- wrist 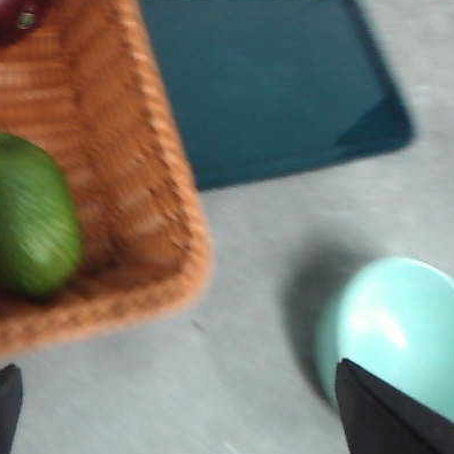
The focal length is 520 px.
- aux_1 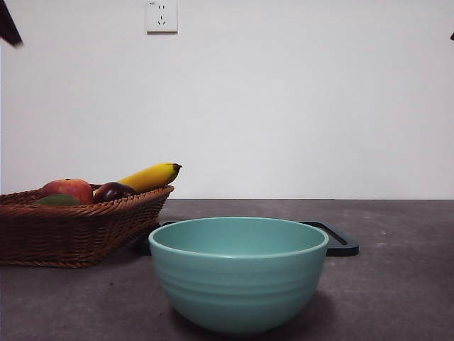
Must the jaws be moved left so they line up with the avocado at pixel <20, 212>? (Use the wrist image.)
yep
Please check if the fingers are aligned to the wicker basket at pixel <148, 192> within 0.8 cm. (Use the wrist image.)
nope
